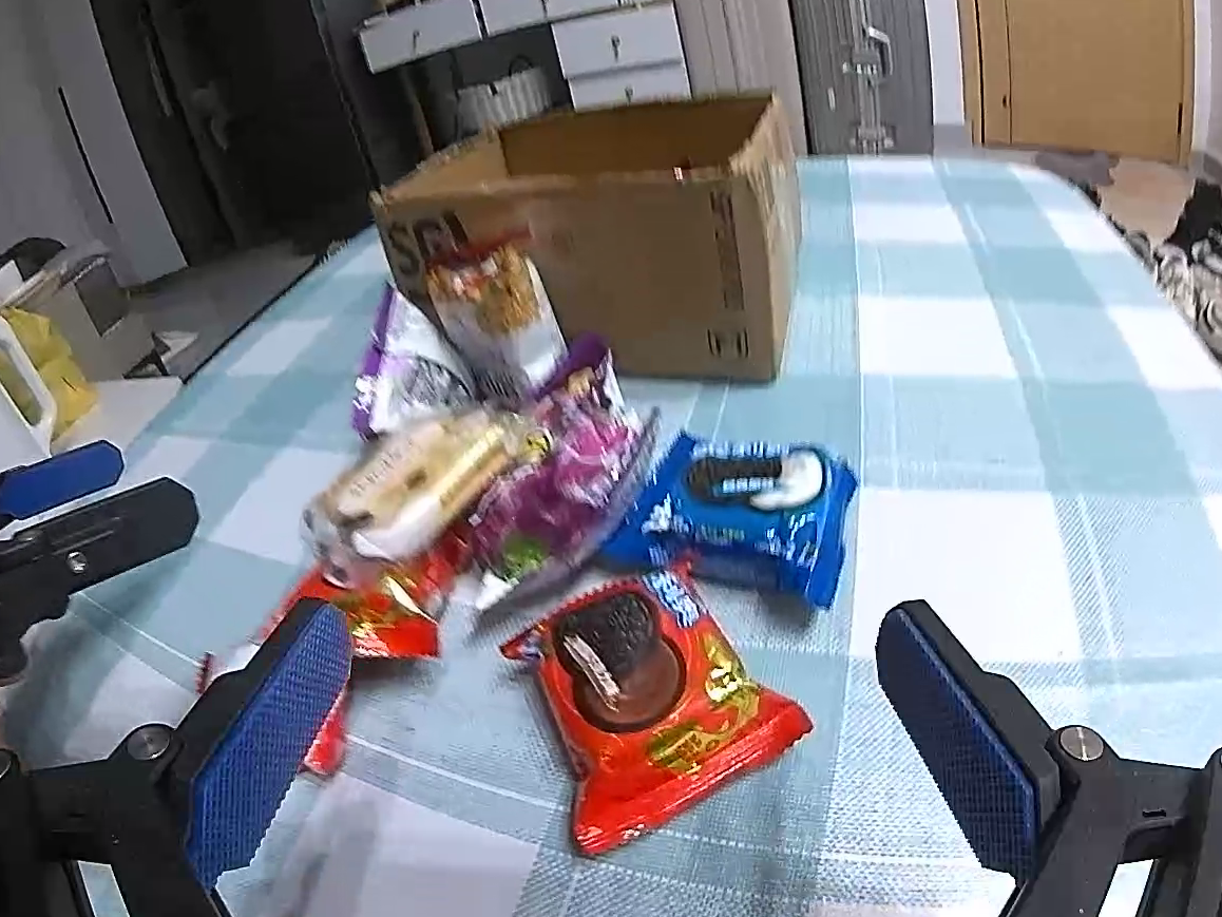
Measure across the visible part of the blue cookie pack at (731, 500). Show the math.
True span ≈ 5.4 cm
Opposite edges: (715, 580), (744, 444)
Span in pixels = √((744 − 715)² + (580 − 444)²) = 139 px
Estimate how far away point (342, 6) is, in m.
1.838
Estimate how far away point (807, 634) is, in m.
0.211
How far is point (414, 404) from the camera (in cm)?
29.1
